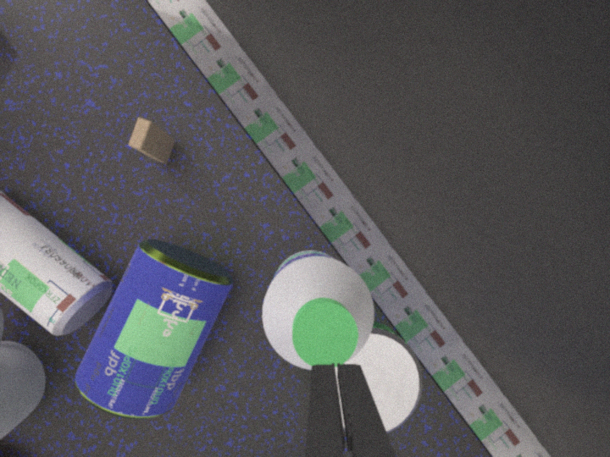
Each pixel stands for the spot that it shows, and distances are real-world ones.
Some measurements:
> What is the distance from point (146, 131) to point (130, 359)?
Approx. 156 mm.
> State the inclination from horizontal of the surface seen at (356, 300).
Approx. 57°.
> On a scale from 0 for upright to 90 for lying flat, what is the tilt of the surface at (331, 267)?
Approx. 33°.
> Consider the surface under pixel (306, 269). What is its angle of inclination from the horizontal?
Approx. 58°.
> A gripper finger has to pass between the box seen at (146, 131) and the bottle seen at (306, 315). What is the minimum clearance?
Approx. 131 mm.
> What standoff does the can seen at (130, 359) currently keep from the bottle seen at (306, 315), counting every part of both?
Approx. 29 mm.
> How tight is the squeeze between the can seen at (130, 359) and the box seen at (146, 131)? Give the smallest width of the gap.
Approx. 64 mm.
